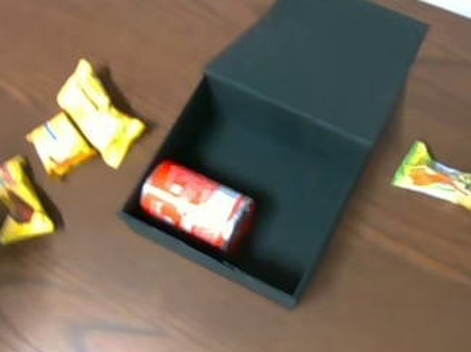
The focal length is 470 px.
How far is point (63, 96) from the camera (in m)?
0.564
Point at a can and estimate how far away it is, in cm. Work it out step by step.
Position in the image: (194, 203)
Endpoints: (184, 229), (209, 178)
Size in pixels = √((209 - 184)² + (229 - 178)²) = 57 px
True size ≈ 5.9 cm
Depth = focal length × true size / size in pixels = 470 × 5.9 / 57 = 48.6 cm
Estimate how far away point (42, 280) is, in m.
0.529
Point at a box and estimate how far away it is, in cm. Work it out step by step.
Position in the image: (287, 110)
Endpoints: (196, 88), (361, 168)
Size in pixels = √((361 - 196)² + (168 - 88)²) = 183 px
True size ≈ 20.2 cm
Depth = focal length × true size / size in pixels = 470 × 20.2 / 183 = 51.9 cm
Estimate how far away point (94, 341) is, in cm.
51.1
